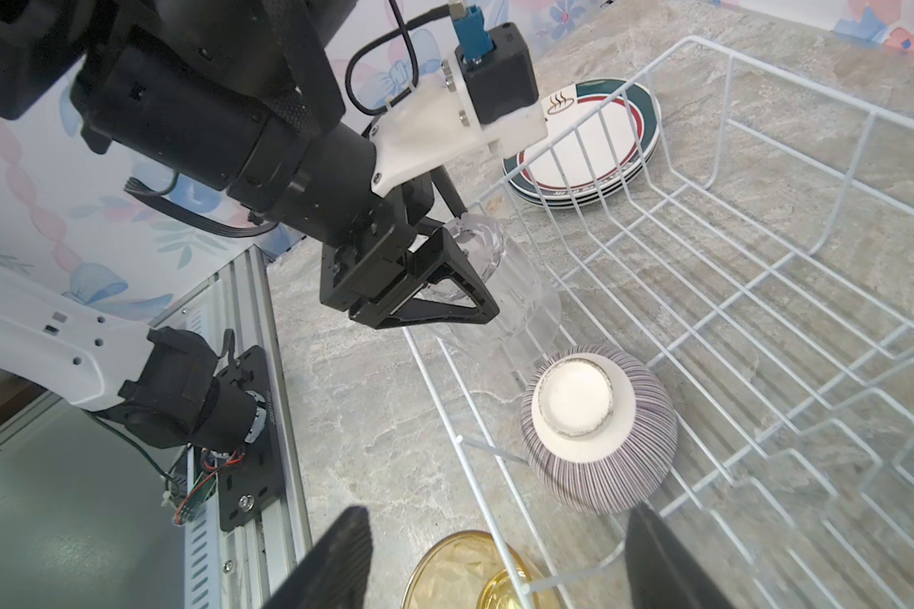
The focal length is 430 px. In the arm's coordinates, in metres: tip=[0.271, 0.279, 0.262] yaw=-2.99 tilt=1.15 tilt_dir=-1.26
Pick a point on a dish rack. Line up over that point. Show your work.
Dish rack: pixel (891, 339)
Spot straight below the gripper: (625, 599)
Offset right in the image ~ 0.207 m
Offset up in the image ~ 0.132 m
Image right, in the arm's axes = (cos(yaw), sin(yaw)) = (cos(-2.99), sin(-2.99)) = (-0.989, -0.151)
Image up, in the arm's axes = (-sin(yaw), cos(yaw)) = (0.151, -0.989)
Move = offset right * image right + offset up * image up = 0.207 * (-0.989, -0.151) + 0.132 * (0.151, -0.989) = (-0.185, -0.162) m
Goal = tip + move = (0.271, 0.279) + (-0.185, -0.162) = (0.086, 0.117) m
Length of the move = sqrt((-0.185)**2 + (-0.162)**2) = 0.246 m
Already lined up (within 0.02 m)? 0.246 >= 0.02, so no
